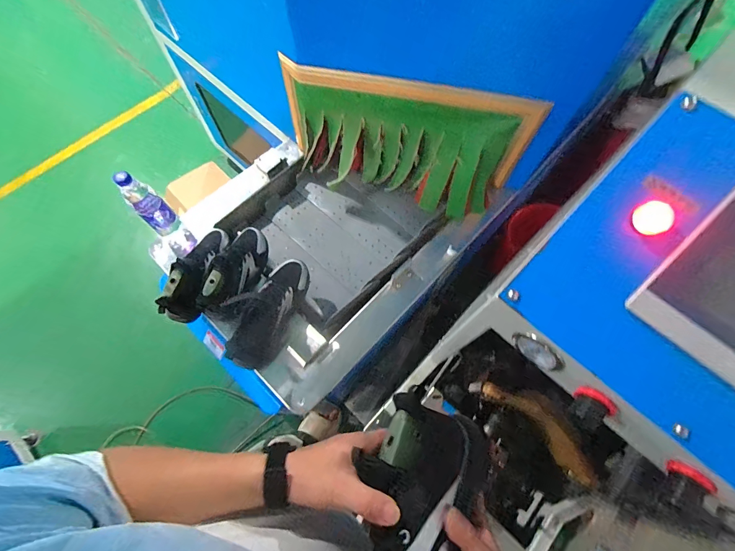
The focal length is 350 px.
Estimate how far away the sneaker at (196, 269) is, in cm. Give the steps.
Edges: (217, 228), (176, 321)
Physical size across the view ≈ 24.5 cm
Apparent size = sqrt((217 - 176)^2 + (321 - 228)^2) = 102 px
Distance from the camera = focal length * physical size / apparent size = 350 * 24.5 / 102 = 84.1 cm
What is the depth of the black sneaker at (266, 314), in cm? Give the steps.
Edges: (297, 260), (243, 368)
Physical size across the view ≈ 28.4 cm
Apparent size = sqrt((297 - 243)^2 + (368 - 260)^2) = 121 px
Distance from the camera = focal length * physical size / apparent size = 350 * 28.4 / 121 = 82.1 cm
